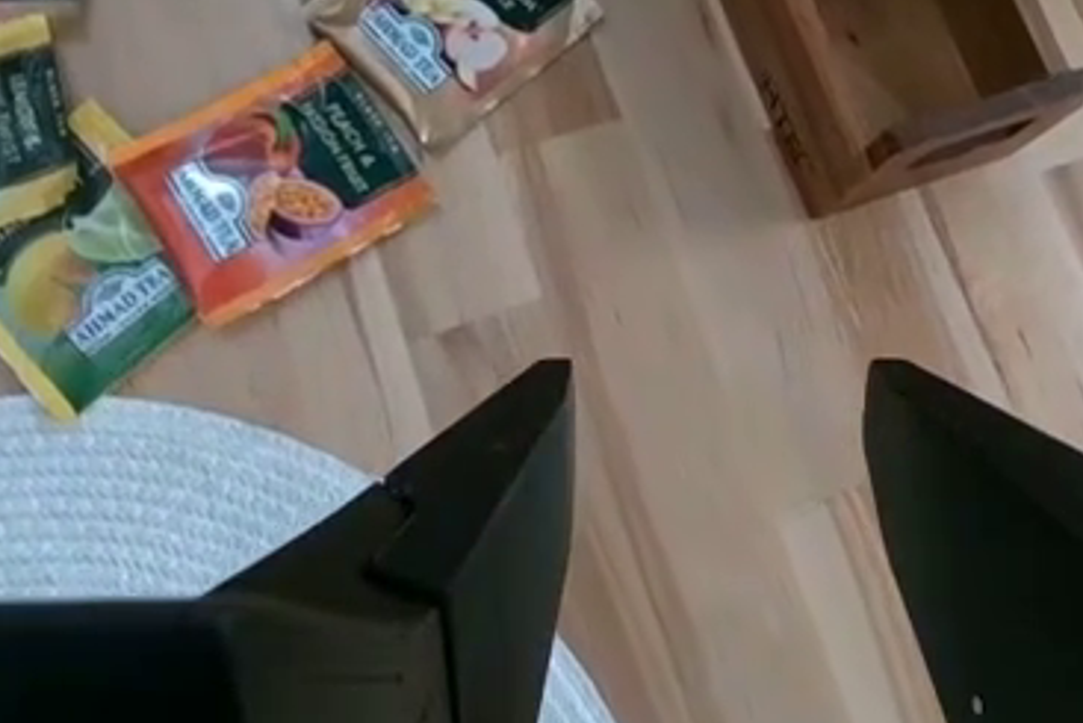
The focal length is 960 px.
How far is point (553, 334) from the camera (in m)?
0.29
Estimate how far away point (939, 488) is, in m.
0.09
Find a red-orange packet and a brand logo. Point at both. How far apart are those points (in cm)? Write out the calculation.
Red-orange packet: pixel (270, 184), depth ≈ 28.9 cm
Brand logo: pixel (210, 199), depth ≈ 28.6 cm
Offset across the image ≈ 1.7 cm
Depth offset = 28.9 − 28.6 = 0.3 cm
Straight-line distance = √(offset across the image² + depth offset²) = √(1.7² + 0.3²) = 1.7 cm
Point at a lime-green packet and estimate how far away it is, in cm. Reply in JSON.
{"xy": [60, 284], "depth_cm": 27.3}
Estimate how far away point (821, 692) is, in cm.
27.7
